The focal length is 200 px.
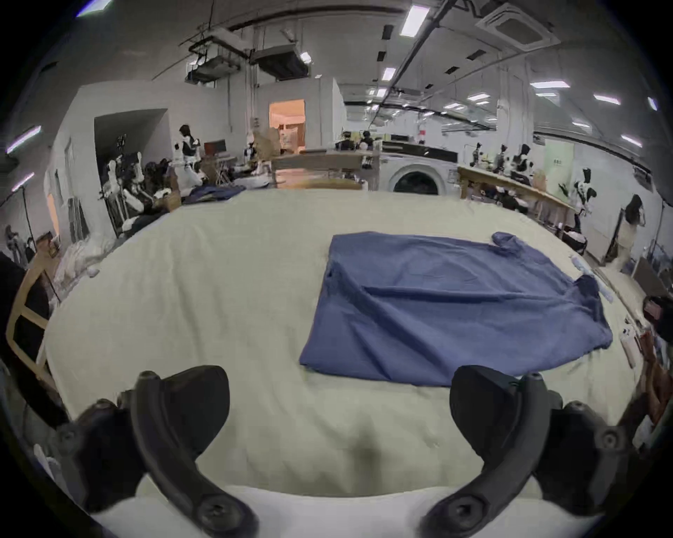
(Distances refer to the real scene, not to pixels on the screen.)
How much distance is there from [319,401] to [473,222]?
0.72 metres

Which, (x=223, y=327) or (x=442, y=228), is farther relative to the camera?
(x=442, y=228)

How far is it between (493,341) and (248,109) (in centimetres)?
666.9

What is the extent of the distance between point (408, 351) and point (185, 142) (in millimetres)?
3975

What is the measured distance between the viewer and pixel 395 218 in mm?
576

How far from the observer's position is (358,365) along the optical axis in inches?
7.65

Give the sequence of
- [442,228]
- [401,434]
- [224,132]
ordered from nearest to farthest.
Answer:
[401,434] → [442,228] → [224,132]

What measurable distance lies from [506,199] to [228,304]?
4.66 m

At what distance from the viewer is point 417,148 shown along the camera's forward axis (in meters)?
1.12

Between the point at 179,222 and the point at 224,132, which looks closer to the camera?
the point at 179,222

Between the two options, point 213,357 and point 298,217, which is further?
point 298,217

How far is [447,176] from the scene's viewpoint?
119.8cm

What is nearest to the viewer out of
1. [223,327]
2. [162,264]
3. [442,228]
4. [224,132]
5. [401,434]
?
[401,434]

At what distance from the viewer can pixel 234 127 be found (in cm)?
425.7

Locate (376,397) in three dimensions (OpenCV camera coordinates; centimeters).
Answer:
(3.9, 12.5, 16.8)

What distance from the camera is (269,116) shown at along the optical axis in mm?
4672

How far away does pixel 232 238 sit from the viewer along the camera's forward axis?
446 mm

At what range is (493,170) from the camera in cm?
371.9

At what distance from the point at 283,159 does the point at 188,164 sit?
263.8 centimetres

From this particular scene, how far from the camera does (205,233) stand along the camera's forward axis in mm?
470

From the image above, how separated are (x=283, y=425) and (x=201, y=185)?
3843 mm

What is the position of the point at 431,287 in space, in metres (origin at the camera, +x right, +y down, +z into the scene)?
(0.146, 0.028, 0.287)

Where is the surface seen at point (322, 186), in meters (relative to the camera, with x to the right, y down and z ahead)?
(-0.123, -0.723, 1.635)
